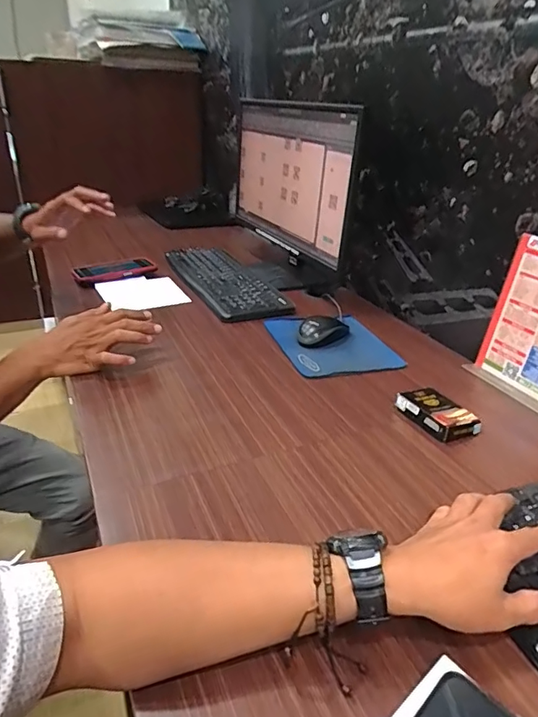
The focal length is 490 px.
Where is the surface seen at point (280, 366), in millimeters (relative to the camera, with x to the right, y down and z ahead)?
(18, 12, 749)

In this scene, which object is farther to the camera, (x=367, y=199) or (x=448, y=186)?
(x=367, y=199)

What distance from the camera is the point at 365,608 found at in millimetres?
330

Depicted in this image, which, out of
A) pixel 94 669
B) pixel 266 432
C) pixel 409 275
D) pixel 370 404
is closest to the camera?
pixel 94 669

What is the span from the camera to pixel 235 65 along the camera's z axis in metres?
1.590

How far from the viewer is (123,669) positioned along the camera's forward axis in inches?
12.42

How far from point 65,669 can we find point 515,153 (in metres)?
0.791

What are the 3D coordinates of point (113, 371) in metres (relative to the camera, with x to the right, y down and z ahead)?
(-0.225, 0.018, 0.704)

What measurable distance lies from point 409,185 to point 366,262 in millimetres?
197

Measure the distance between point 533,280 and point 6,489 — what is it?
0.987 meters

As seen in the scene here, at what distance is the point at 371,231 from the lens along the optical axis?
3.428 ft

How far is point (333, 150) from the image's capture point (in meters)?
0.892

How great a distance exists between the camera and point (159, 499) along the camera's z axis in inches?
19.61

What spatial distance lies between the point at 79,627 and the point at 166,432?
29.5cm

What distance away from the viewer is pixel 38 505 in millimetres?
956

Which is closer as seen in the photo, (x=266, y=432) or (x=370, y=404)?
(x=266, y=432)

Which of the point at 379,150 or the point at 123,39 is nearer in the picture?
the point at 379,150

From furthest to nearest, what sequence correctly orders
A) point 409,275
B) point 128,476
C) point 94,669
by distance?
point 409,275 > point 128,476 > point 94,669

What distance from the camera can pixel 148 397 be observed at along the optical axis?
2.195 ft

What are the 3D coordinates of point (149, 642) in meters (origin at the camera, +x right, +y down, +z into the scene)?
(-0.077, 0.183, 0.313)

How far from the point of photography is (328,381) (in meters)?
0.718

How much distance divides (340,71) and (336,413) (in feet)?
2.712

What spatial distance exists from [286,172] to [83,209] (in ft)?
1.473
